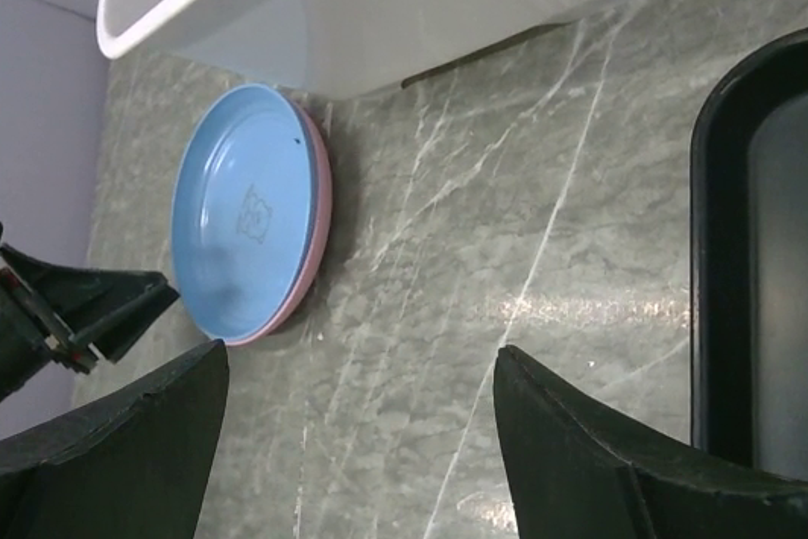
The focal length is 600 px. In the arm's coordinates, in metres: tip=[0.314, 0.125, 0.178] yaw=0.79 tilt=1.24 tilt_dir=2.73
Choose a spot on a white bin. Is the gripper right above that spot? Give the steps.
White bin: pixel (333, 9)
Spot straight below the gripper: (646, 379)
Offset right in the image ≈ -0.079 m
Offset up in the image ≈ 0.167 m
Image right, in the arm's axes = (cos(yaw), sin(yaw)) = (cos(0.79), sin(0.79)) = (0.704, 0.710)
Image up, in the arm's axes = (-sin(yaw), cos(yaw)) = (-0.710, 0.704)
Move = offset right * image right + offset up * image up = -0.079 * (0.704, 0.710) + 0.167 * (-0.710, 0.704) = (-0.174, 0.061) m
New position = tip + move = (0.314, 0.125) + (-0.174, 0.061) = (0.140, 0.186) m
Length of the move = sqrt((-0.174)^2 + 0.061^2) = 0.184 m
Lined up (within 0.02 m)? 0.184 >= 0.02, so no
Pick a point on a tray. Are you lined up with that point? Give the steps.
Tray: pixel (772, 134)
Spot straight below the gripper: (646, 379)
Offset right in the image ≈ 0.060 m
Offset up in the image ≈ 0.094 m
Image right, in the arm's axes = (cos(yaw), sin(yaw)) = (cos(0.79), sin(0.79)) = (0.704, 0.710)
Image up, in the arm's axes = (-sin(yaw), cos(yaw)) = (-0.710, 0.704)
Move = offset right * image right + offset up * image up = 0.060 * (0.704, 0.710) + 0.094 * (-0.710, 0.704) = (-0.025, 0.109) m
New position = tip + move = (0.314, 0.125) + (-0.025, 0.109) = (0.289, 0.234) m
Length of the move = sqrt((-0.025)^2 + 0.109^2) = 0.112 m
Lined up (within 0.02 m)? 0.112 >= 0.02, so no
